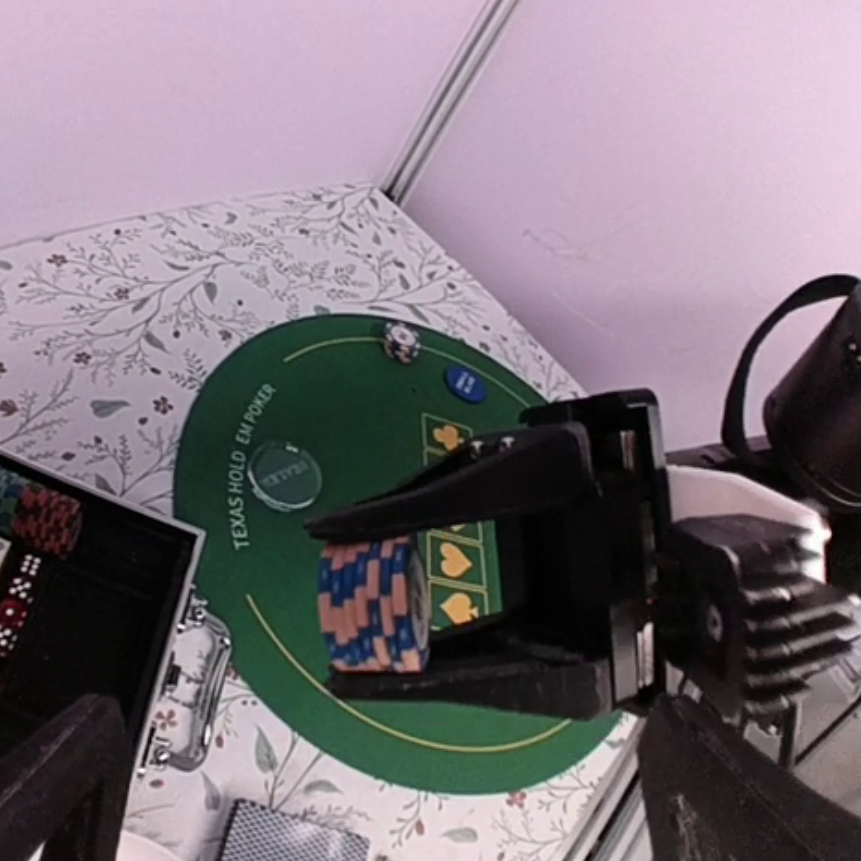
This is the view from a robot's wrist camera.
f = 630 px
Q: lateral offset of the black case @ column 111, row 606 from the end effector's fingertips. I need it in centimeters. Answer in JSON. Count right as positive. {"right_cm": -17.3}
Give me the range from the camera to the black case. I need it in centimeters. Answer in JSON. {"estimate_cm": 36.2}
